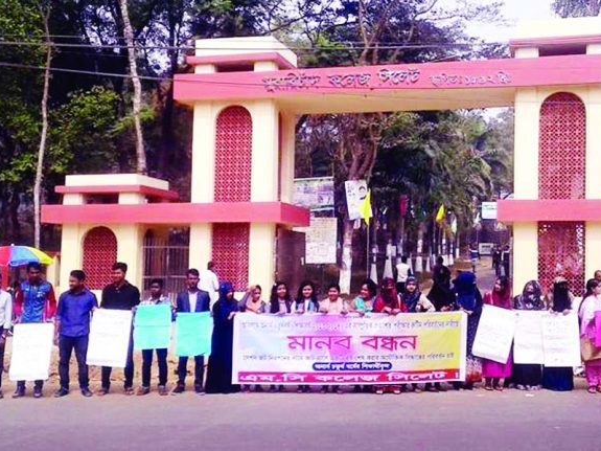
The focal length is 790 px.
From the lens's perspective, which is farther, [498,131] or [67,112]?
[498,131]

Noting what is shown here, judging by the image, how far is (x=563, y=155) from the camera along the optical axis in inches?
670

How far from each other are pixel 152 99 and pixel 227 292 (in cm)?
2181

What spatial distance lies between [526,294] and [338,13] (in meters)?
18.6

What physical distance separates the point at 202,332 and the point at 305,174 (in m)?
22.2

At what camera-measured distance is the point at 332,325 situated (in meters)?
9.97

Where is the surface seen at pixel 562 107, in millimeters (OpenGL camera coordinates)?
(5737, 2583, -16999)

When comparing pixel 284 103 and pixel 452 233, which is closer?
pixel 284 103

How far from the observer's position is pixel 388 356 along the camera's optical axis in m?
9.90

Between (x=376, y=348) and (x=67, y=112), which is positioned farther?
(x=67, y=112)

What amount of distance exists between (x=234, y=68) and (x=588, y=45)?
320 inches

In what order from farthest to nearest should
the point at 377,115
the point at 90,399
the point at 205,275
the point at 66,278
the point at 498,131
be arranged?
the point at 498,131
the point at 377,115
the point at 66,278
the point at 205,275
the point at 90,399

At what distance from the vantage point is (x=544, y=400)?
9241mm

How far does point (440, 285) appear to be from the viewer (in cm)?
1101

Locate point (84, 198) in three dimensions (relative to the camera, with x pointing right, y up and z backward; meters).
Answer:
(-5.49, 0.69, -20.17)

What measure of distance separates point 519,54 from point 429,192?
10.9m

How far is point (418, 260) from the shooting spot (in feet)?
121

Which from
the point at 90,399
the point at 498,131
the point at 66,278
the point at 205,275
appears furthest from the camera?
the point at 498,131

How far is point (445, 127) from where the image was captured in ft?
86.9

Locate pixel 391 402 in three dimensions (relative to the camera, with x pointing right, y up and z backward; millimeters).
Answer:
(1066, -2068, -9172)

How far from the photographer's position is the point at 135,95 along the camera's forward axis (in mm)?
24331

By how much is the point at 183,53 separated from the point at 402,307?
816 inches

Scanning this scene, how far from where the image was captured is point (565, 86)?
16749mm
